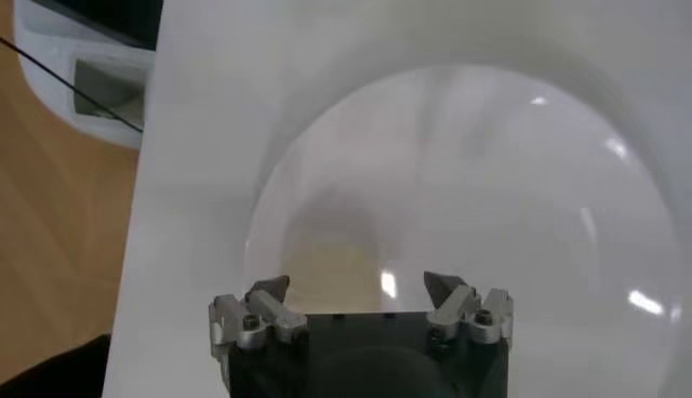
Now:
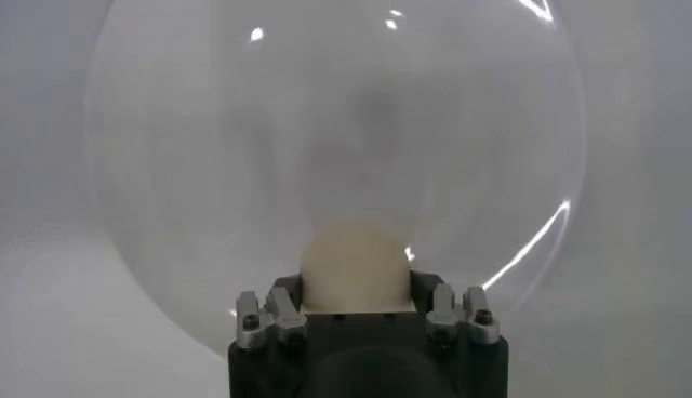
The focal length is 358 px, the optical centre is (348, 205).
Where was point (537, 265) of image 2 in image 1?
out of view
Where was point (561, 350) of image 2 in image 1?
out of view
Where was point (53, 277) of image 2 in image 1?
[182, 326]
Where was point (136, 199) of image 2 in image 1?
hidden
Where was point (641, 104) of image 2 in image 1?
out of view
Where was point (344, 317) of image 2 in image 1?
on the gripper
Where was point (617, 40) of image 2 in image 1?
out of view
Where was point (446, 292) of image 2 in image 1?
on the gripper
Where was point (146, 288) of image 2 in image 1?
hidden
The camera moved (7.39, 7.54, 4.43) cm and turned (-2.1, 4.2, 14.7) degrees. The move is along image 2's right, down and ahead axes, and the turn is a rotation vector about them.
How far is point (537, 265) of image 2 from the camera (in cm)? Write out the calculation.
Same point in image 1: out of view, so can't triangulate
Estimated depth ≈ 25.1 cm
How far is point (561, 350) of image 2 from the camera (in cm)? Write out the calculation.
Same point in image 1: out of view, so can't triangulate
Estimated depth ≈ 25.9 cm
